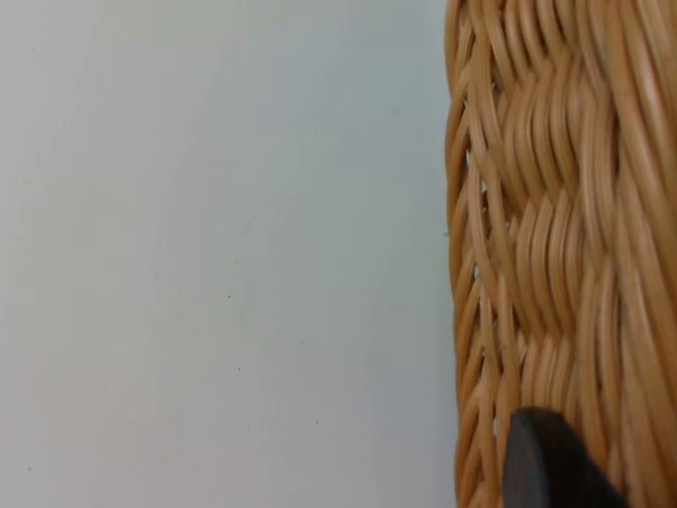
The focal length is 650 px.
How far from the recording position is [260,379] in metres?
0.280

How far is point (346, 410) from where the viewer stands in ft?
0.975

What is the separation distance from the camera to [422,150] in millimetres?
346

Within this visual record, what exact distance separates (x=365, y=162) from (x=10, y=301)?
17.3cm

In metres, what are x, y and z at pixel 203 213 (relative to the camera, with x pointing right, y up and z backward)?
(-0.060, 0.023, -0.281)

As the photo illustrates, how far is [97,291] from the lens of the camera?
25.5 cm

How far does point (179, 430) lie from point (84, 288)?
6.7cm

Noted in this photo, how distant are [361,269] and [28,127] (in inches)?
6.10

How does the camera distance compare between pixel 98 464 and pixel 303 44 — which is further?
pixel 303 44

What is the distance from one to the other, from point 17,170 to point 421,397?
20.3 cm

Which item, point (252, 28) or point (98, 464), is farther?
point (252, 28)

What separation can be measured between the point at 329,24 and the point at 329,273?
0.416 ft

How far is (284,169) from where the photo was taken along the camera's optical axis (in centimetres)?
30.4

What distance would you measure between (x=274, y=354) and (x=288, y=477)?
53 mm

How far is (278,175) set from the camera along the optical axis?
0.303 m

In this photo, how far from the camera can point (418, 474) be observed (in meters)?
0.308

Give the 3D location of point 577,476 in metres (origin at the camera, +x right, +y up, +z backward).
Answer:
(0.031, -0.028, -0.087)

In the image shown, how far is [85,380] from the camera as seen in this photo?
0.247 m

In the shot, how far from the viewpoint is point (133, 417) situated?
253 millimetres

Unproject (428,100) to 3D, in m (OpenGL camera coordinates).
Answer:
(0.047, 0.090, -0.352)
